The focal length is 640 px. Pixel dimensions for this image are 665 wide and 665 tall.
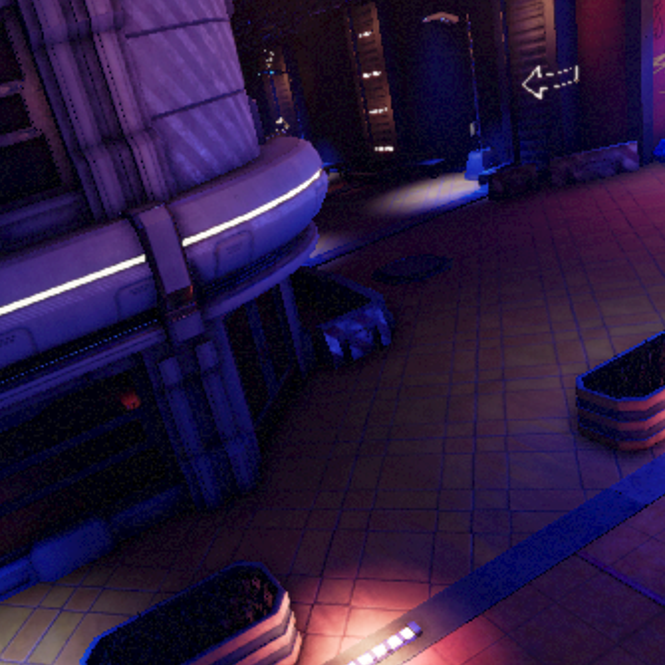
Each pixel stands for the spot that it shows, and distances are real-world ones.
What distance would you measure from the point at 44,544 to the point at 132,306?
392cm

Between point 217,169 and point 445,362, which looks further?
point 445,362

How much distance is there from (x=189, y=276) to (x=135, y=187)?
144 centimetres

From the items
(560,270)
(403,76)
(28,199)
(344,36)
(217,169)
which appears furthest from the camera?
(344,36)

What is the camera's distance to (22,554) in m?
8.57

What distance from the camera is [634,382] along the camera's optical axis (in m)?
9.47

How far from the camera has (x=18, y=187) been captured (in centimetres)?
770

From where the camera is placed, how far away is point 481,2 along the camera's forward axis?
2554 cm

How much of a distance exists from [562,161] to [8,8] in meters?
19.1

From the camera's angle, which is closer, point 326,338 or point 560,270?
point 326,338

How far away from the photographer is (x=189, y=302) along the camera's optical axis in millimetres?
8071

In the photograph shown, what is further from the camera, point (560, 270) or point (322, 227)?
point (322, 227)

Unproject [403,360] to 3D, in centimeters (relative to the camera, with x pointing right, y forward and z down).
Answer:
(129, 1325, 60)

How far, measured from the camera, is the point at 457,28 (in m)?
26.8

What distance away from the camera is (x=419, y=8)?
91.8 feet

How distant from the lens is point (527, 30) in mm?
23759

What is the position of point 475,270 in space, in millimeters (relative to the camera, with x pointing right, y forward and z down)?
(3409, 17182, -1508)

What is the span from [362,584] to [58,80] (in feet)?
23.4

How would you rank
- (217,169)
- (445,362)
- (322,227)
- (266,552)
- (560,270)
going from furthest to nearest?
(322,227) > (560,270) > (445,362) > (217,169) > (266,552)

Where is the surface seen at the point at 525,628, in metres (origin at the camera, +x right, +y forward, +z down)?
(1.92, 6.92, 3.10)

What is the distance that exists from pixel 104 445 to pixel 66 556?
172 centimetres

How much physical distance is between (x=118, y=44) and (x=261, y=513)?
6.68m

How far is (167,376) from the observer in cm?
875
